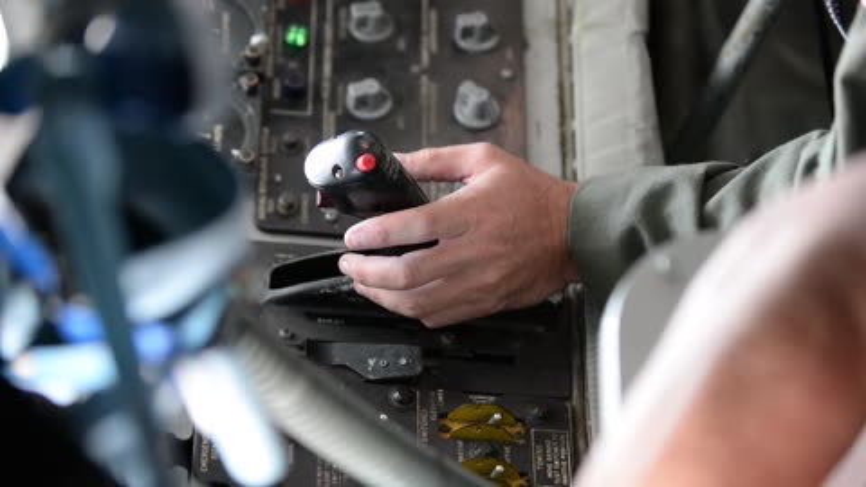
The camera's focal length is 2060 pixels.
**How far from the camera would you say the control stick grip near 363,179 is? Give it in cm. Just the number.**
134.2

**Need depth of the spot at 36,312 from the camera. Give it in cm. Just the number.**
89.1

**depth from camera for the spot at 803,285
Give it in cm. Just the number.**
83.4

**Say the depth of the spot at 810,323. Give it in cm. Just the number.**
83.3

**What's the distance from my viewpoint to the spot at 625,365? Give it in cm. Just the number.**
100.8

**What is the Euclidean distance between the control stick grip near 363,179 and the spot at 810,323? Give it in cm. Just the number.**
55.1

